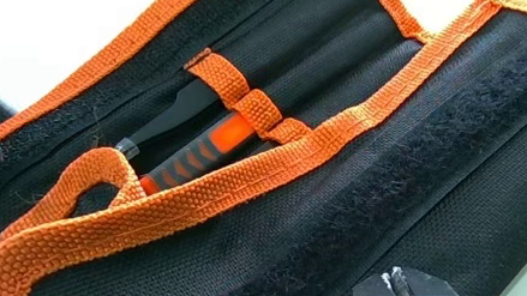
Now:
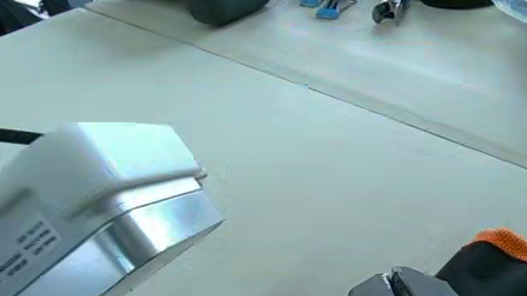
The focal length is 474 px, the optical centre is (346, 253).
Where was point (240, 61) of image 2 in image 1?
out of view
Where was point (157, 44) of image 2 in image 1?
out of view
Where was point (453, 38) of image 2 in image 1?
out of view
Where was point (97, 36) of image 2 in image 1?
out of view
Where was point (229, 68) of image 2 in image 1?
out of view
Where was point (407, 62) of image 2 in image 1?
out of view
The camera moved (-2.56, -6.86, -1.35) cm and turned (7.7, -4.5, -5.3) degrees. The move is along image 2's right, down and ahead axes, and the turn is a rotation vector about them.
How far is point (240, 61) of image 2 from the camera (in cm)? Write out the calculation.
In image 1: out of view, so can't triangulate
Depth by eye: about 38.6 cm
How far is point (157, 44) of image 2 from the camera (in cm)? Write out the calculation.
In image 1: out of view, so can't triangulate
Depth by eye: about 41.7 cm
